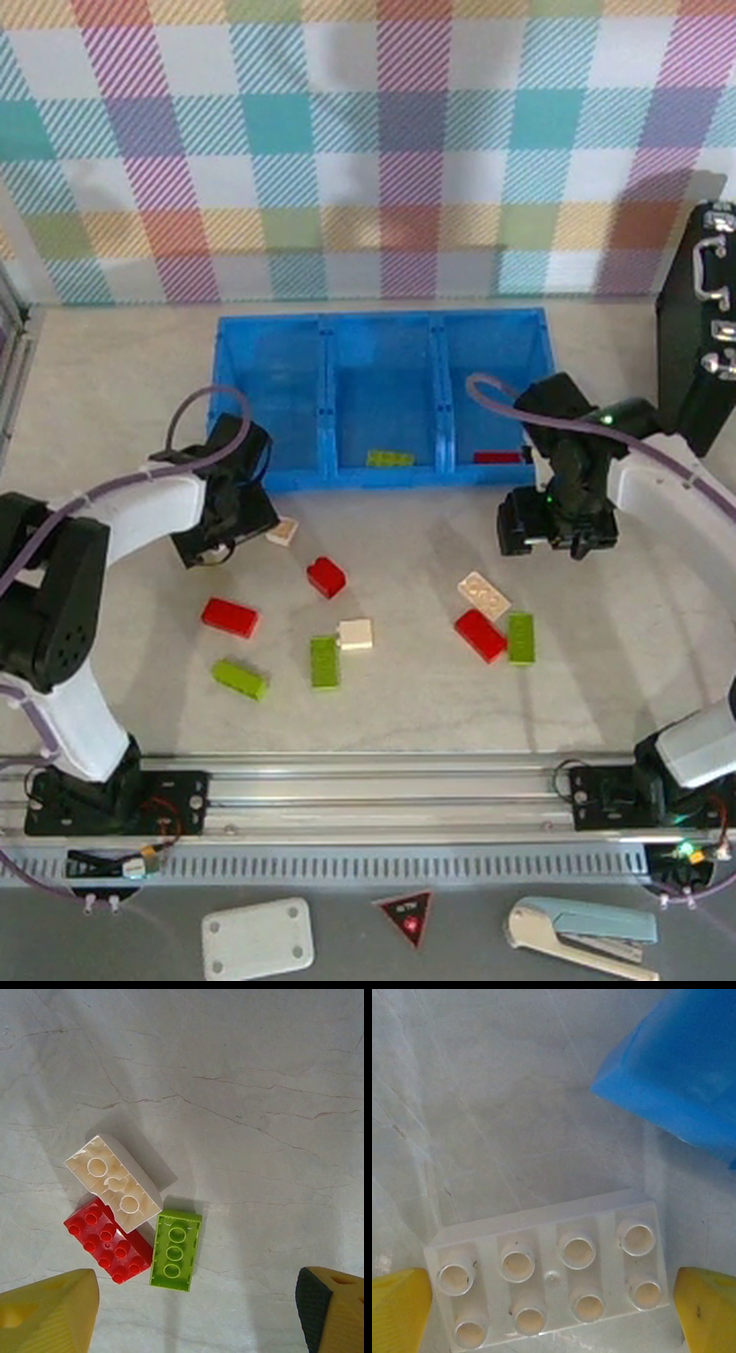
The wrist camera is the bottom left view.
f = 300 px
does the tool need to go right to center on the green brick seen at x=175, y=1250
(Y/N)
N

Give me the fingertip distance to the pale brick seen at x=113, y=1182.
12.0 centimetres

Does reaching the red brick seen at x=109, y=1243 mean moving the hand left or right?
left

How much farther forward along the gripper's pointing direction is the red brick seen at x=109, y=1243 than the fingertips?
10.2 centimetres

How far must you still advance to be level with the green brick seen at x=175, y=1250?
10.8 centimetres

